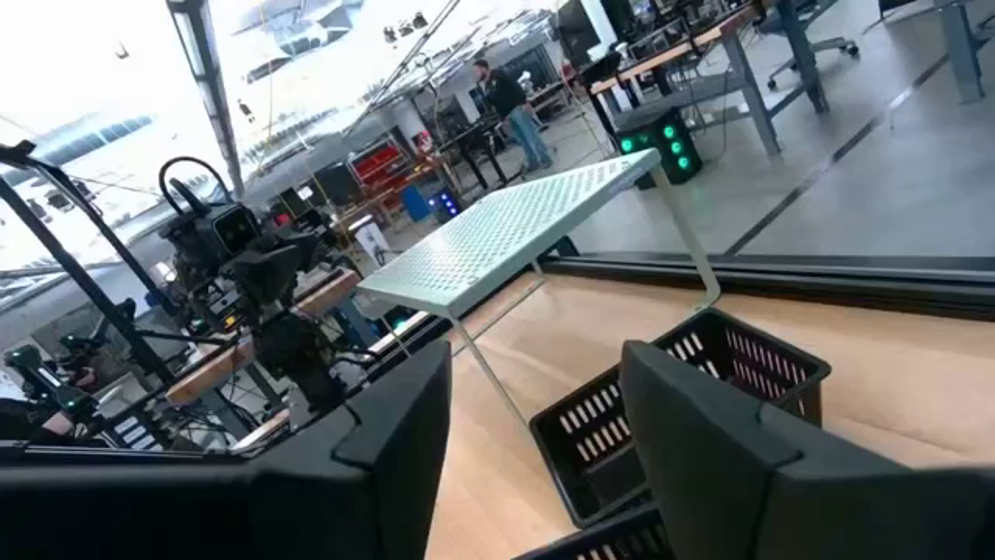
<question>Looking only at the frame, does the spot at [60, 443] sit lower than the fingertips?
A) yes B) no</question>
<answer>A</answer>
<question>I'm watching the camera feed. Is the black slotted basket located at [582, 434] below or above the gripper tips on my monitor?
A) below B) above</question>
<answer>A</answer>
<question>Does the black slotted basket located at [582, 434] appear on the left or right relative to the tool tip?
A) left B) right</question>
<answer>B</answer>
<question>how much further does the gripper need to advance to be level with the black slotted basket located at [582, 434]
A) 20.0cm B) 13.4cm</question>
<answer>A</answer>
